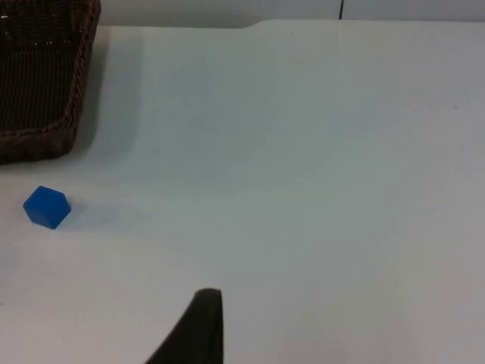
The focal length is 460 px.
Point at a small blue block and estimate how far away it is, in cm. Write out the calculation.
Pixel: (47, 206)
Edge pixels: (32, 222), (62, 192)
Size in pixels = sqrt((62 - 32)^2 + (222 - 192)^2) = 42 px
Actual size ≈ 4.4 cm
Depth = focal length * actual size / size in pixels = 460 * 4.4 / 42 = 48.2 cm
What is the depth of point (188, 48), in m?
0.683
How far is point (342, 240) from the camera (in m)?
0.462
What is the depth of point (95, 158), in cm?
54.3
